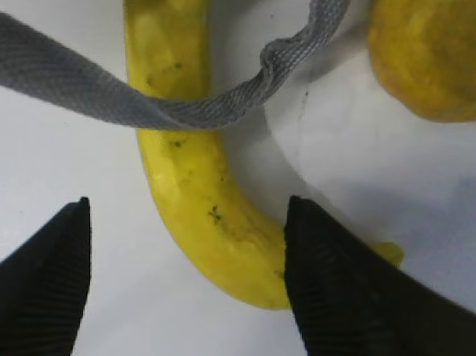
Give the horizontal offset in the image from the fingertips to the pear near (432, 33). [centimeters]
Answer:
right: 8.0
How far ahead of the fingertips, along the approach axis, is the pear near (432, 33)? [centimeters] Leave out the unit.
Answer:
4.4
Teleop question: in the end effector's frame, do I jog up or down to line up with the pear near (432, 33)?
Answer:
up
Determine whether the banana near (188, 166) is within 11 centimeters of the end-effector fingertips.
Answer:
Yep
